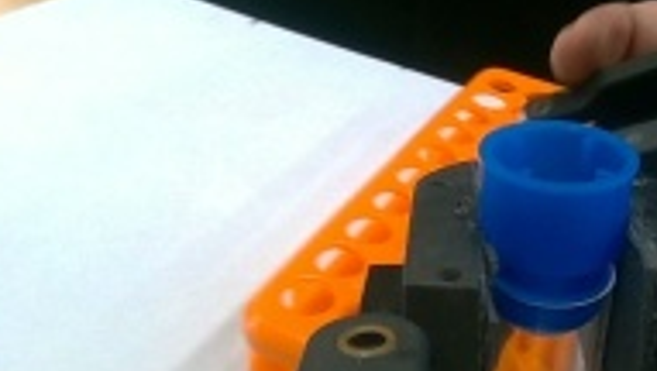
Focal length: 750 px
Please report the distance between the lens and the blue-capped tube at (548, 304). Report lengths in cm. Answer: 8.5 centimeters.
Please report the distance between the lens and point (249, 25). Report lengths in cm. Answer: 56.4 centimeters.
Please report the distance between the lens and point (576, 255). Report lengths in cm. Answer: 8.2 centimeters.
